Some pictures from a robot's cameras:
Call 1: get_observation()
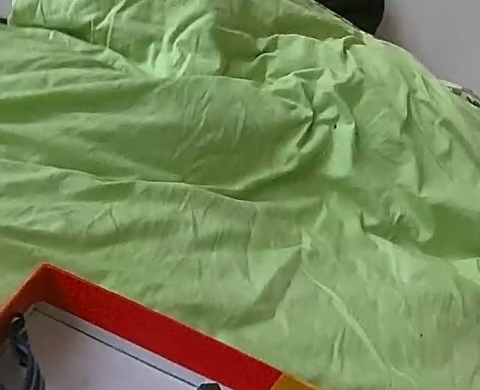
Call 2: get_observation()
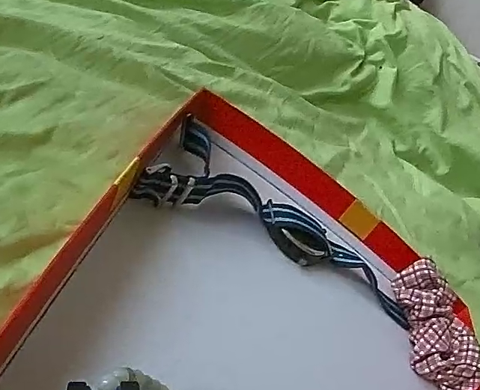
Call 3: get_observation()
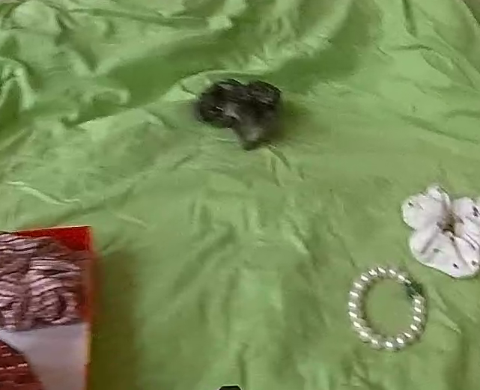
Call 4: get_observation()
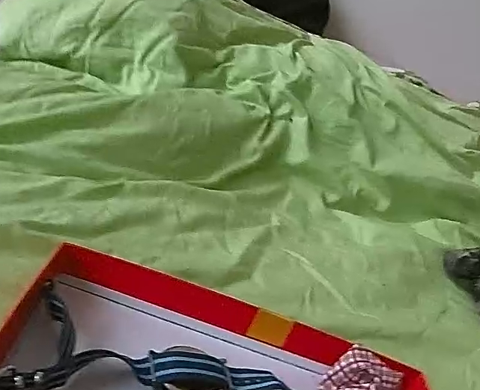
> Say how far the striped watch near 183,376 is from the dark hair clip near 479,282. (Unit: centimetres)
38.8 centimetres
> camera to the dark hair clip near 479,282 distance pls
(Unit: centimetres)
46.4 centimetres
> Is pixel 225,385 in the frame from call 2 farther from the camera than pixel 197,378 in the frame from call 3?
No
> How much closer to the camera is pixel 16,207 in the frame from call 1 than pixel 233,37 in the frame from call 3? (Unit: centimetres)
33.2 centimetres
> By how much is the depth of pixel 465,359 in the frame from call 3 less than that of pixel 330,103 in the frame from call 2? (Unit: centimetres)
25.4 centimetres
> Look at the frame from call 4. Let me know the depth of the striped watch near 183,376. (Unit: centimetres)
22.3 centimetres
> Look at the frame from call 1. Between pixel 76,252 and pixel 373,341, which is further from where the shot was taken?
Pixel 373,341
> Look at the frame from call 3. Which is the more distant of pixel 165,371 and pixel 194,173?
Pixel 194,173
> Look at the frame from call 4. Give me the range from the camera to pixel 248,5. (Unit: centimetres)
59.7 centimetres
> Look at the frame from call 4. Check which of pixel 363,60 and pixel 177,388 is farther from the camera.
Pixel 363,60
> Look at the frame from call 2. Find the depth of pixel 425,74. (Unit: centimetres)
55.2 centimetres
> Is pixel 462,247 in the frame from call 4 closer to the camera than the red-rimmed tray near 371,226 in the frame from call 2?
No
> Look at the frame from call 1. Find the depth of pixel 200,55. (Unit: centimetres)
46.8 centimetres
